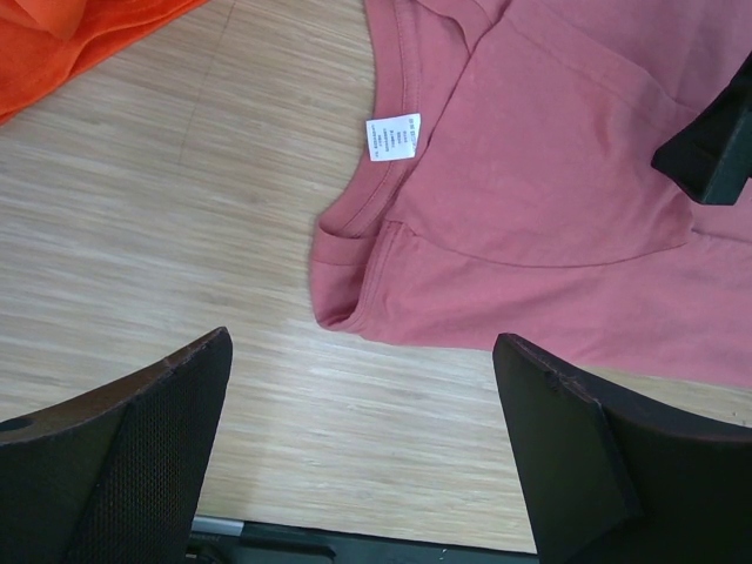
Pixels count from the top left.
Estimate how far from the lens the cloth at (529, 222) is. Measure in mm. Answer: Roughly 326 mm from the viewpoint.
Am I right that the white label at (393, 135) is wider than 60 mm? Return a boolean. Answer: False
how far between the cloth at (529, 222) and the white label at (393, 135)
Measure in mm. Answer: About 115 mm apart.
